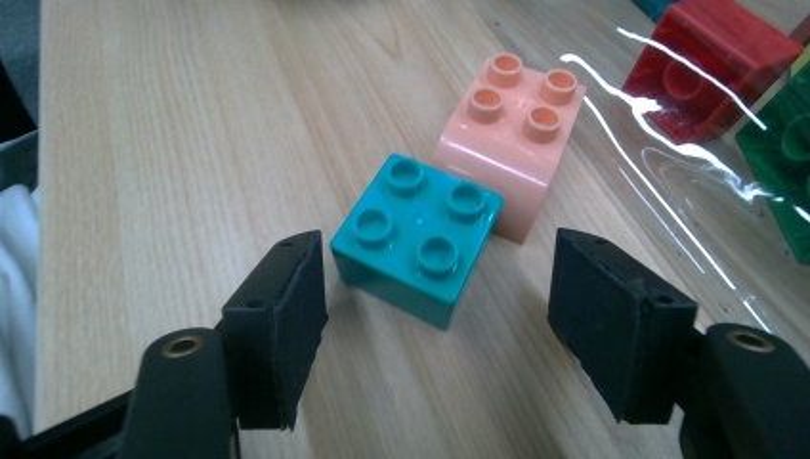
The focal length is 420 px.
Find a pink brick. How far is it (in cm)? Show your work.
Position in the image: (509, 144)
Endpoints: (449, 119), (557, 163)
Size in the image = √((557 − 449)² + (163 − 119)²) = 117 px
Actual size ≈ 3.1 cm
Depth = focal length × actual size / size in the image = 420 × 3.1 / 117 = 11.1 cm
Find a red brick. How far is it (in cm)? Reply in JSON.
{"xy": [713, 62], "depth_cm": 11.6}
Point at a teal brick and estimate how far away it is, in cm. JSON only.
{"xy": [417, 238], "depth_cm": 9.6}
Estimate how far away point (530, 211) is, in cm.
10.9
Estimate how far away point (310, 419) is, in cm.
9.4
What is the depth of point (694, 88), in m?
0.124
